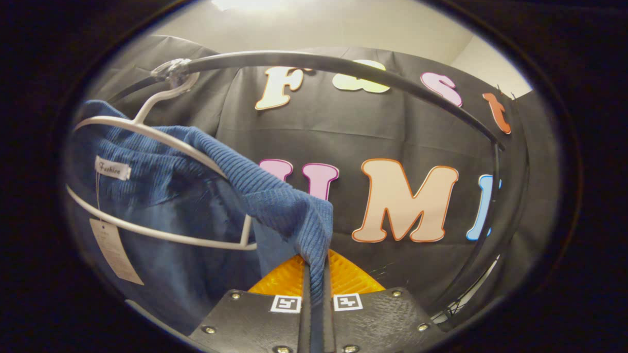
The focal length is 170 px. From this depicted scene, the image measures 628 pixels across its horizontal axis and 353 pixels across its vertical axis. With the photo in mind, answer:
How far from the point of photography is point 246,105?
2.272 feet

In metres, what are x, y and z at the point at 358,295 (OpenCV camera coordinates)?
(0.022, 0.067, 0.059)

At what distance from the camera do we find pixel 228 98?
745 mm

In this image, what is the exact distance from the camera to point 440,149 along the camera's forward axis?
437mm

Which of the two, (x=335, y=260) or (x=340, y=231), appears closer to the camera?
(x=335, y=260)

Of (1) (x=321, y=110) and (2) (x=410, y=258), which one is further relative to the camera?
(1) (x=321, y=110)

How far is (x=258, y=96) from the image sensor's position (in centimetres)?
68.2

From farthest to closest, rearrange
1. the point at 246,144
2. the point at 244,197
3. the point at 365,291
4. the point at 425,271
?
the point at 246,144 > the point at 425,271 > the point at 244,197 > the point at 365,291

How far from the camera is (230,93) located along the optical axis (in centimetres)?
75.2

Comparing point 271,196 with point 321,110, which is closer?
point 271,196

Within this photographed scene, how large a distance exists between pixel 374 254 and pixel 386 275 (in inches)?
4.81

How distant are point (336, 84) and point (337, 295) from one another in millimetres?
741

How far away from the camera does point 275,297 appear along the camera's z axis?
59 millimetres

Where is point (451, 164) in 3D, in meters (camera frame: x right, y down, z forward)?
(0.473, -0.055, 0.412)

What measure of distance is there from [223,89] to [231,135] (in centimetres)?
38.8

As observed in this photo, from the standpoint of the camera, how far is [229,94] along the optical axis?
2.466 ft

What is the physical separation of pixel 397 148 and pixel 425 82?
44.0 centimetres

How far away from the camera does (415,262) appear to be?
0.426m

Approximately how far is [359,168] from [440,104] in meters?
0.389

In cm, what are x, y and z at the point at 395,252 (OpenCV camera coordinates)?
(28.2, 29.3, 45.4)

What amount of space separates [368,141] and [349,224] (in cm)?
31.6

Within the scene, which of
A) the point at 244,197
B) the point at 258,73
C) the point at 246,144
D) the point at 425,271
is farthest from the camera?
the point at 258,73

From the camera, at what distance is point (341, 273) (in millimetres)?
92
